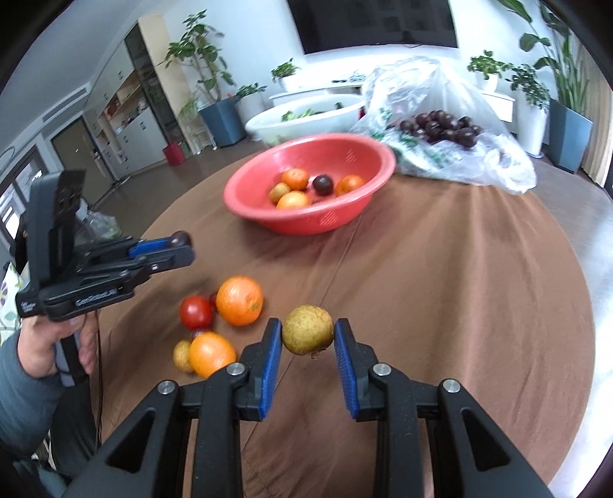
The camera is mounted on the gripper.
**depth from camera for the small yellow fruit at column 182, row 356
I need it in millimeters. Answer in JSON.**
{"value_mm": 161}

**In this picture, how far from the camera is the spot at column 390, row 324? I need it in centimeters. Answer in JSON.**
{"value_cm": 16.3}

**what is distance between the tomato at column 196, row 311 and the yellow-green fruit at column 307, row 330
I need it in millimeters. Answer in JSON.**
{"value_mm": 122}

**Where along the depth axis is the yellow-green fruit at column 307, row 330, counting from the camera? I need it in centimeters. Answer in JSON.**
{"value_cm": 10.9}

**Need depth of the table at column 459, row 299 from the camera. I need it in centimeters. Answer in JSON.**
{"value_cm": 15.3}

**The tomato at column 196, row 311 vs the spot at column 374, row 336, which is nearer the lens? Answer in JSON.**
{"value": "spot at column 374, row 336"}

